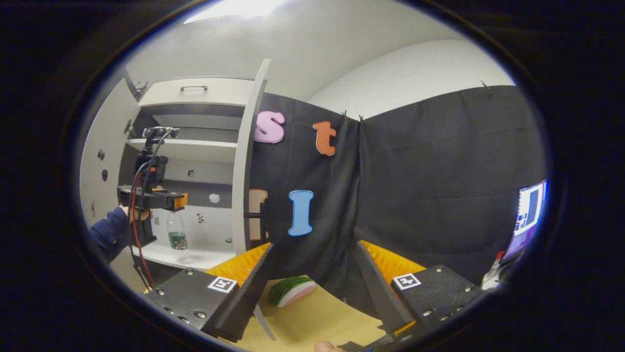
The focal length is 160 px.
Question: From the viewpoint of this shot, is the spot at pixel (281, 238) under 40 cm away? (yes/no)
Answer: No.

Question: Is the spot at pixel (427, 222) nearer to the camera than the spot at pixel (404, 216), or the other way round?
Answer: spot at pixel (427, 222)

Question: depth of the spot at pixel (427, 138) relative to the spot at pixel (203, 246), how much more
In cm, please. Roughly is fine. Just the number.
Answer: 16

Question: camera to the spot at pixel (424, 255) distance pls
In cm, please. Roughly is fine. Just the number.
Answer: 64

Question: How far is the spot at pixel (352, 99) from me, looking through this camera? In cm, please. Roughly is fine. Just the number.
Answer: 143

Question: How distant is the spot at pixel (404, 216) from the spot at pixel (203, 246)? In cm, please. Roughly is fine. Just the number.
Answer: 115

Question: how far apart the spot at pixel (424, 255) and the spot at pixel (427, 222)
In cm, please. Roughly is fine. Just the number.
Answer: 23

